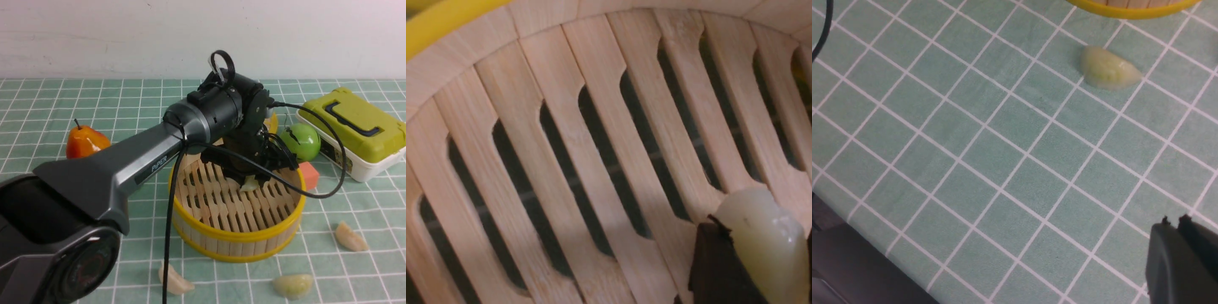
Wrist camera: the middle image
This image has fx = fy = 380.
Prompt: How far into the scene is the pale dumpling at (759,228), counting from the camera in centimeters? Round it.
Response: 11 cm

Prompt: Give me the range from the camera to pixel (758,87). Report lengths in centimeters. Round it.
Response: 13 cm

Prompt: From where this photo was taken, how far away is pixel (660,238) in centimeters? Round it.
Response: 13 cm

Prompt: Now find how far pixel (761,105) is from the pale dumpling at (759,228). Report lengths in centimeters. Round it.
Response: 5 cm

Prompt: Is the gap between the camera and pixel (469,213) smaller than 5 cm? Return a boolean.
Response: False

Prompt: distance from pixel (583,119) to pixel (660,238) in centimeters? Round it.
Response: 5 cm

